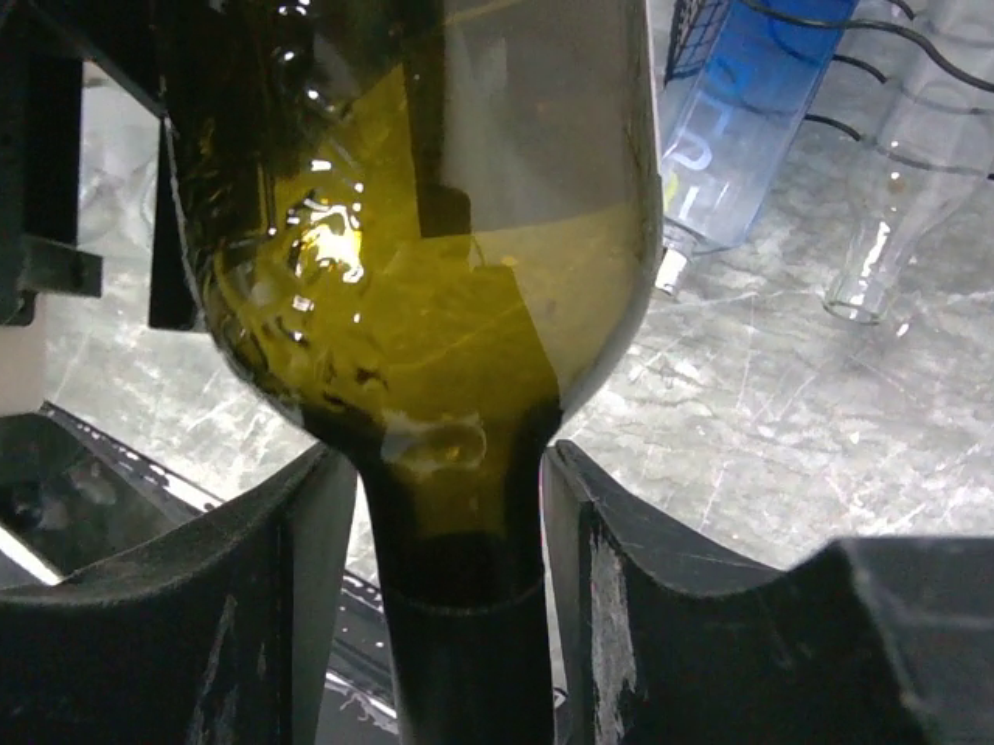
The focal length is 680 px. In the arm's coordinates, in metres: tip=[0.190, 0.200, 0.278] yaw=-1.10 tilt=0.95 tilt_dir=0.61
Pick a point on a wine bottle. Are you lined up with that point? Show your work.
Wine bottle: at (415, 135)
Going straight down, the gripper lands at: (449, 453)
Error right in the picture: about 0.010 m, after correcting for the viewing angle (in raw pixels, the point is left of the landing spot)
Error up in the picture: about 0.046 m
Picture right, in the arm's axes = (cos(yaw), sin(yaw)) = (cos(-1.10), sin(-1.10)) = (0.454, -0.891)
Picture up, in the arm's axes = (-sin(yaw), cos(yaw)) = (0.891, 0.454)
Move = error right * picture right + error up * picture up = 0.010 * (0.454, -0.891) + 0.046 * (0.891, 0.454) = (0.046, 0.012) m
Goal = tip + move = (0.190, 0.200) + (0.046, 0.012) = (0.236, 0.212) m
Length of the move = sqrt(0.046^2 + 0.012^2) = 0.048 m
Lined up (within 0.02 m)? 0.048 >= 0.02, so no
